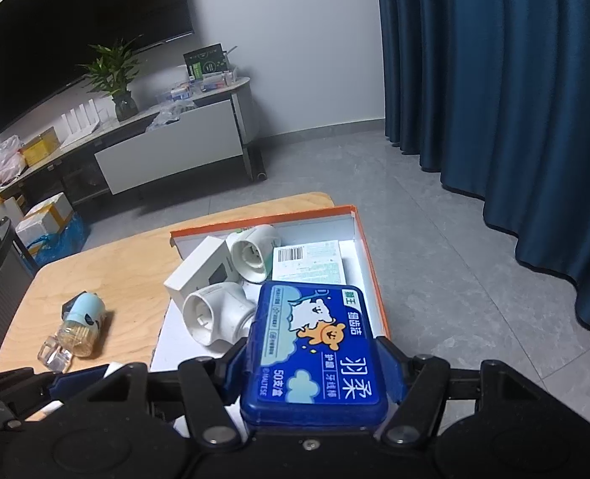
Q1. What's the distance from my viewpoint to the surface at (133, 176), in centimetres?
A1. The distance between the lens and the surface at (133, 176) is 114.4 centimetres.

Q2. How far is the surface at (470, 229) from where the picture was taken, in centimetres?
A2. From where the picture was taken, the surface at (470, 229) is about 93.3 centimetres away.

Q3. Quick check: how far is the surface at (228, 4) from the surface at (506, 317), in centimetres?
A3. The surface at (506, 317) lies at a distance from the surface at (228, 4) of about 165.2 centimetres.

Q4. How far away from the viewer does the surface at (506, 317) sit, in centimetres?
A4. The camera is separated from the surface at (506, 317) by 65.0 centimetres.

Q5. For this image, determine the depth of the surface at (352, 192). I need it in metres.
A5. The distance from the camera to the surface at (352, 192) is 1.198 metres.

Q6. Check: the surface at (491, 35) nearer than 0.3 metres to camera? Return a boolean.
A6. False

